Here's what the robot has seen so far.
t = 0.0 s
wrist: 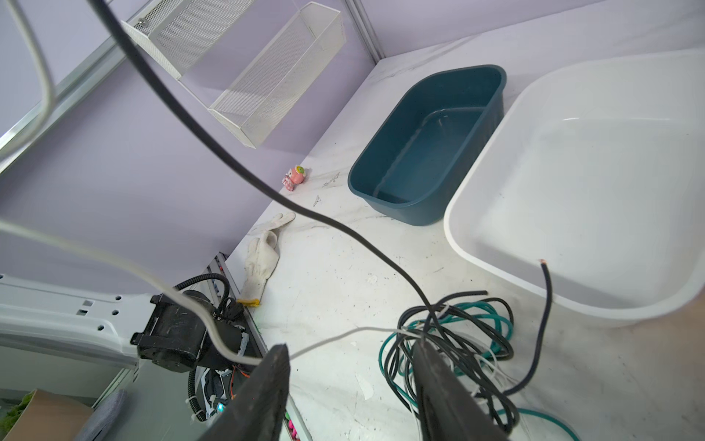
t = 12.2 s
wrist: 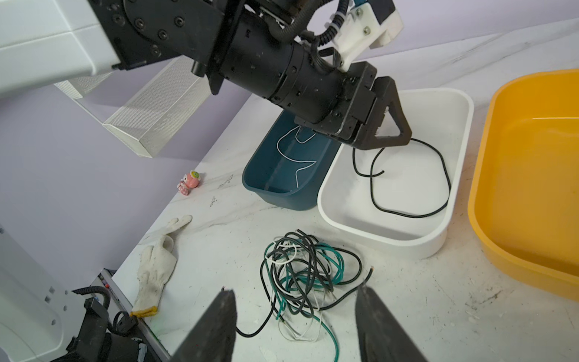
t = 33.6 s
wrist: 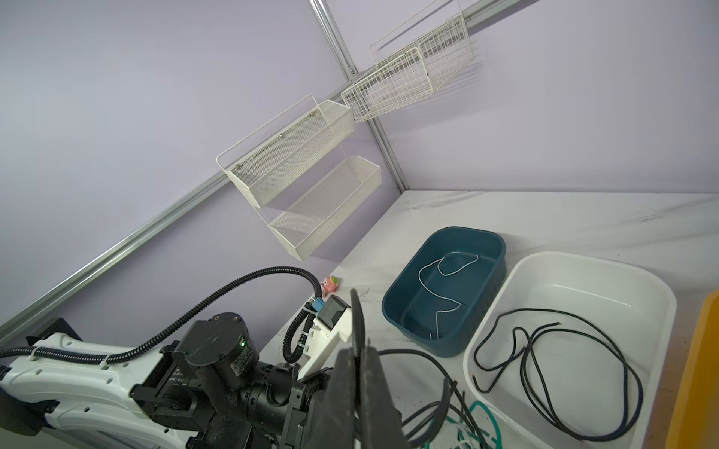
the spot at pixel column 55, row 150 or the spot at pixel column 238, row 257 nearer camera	The spot at pixel column 55, row 150.
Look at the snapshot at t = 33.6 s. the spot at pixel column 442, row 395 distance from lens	362 mm.
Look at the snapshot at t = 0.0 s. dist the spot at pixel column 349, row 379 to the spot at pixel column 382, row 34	808 mm.
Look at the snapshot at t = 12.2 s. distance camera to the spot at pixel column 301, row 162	512 mm.
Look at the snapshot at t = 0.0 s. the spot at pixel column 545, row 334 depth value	215 mm.
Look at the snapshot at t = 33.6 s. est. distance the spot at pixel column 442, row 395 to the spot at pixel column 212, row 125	693 mm.
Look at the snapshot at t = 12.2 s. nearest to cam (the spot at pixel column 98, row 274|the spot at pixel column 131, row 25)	The spot at pixel column 131, row 25.
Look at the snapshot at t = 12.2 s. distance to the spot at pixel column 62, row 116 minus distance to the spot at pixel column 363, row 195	142 mm.
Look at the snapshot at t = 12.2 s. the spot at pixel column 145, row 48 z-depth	158 mm.
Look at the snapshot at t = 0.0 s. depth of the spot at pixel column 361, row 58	764 mm.
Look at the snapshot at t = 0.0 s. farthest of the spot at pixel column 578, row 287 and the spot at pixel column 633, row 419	The spot at pixel column 578, row 287.
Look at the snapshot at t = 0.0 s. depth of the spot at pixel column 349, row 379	288 mm.
